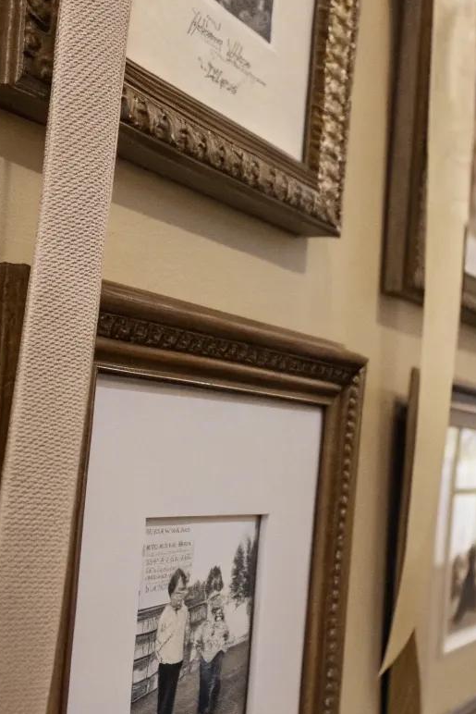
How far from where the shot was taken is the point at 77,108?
41 centimetres

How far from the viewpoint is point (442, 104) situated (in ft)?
2.65

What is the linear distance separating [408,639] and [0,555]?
1.54 ft

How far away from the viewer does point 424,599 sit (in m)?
0.90

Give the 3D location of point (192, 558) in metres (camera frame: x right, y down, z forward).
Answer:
(-0.02, 0.10, 0.56)

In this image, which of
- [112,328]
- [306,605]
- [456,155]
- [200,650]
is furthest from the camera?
[456,155]

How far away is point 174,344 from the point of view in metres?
0.53

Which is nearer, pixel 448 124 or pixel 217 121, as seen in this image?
pixel 217 121

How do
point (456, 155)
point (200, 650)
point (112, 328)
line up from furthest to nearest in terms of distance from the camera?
point (456, 155), point (200, 650), point (112, 328)

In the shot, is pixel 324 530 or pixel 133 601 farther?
pixel 324 530

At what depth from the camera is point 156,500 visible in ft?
1.74

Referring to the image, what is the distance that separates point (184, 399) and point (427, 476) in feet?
0.88

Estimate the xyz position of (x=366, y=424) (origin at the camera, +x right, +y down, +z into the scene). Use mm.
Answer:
(95, 50, 812)

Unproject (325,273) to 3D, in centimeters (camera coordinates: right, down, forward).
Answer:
(6, -6, 74)

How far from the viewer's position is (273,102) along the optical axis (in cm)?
63

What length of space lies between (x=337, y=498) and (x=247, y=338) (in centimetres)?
17

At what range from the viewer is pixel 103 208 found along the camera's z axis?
1.37 ft

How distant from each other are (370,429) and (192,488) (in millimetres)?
285

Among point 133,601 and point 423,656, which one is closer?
point 133,601

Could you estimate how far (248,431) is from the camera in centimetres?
60

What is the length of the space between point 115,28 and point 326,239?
0.34m

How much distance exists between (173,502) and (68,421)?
15 cm

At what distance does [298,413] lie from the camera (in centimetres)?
66
